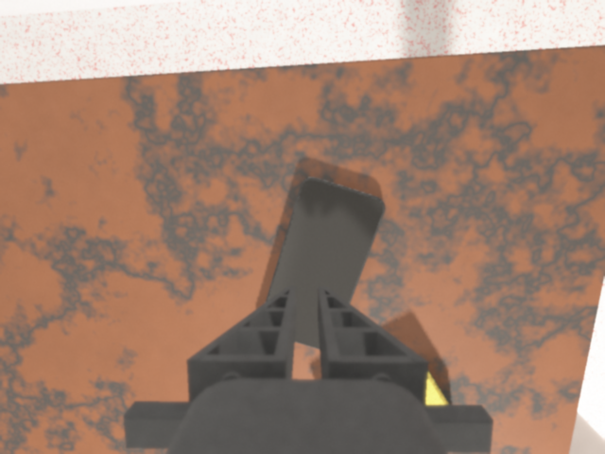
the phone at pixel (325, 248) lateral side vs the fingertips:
right
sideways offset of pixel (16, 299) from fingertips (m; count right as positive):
-0.293
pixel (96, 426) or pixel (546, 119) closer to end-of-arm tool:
pixel (546, 119)
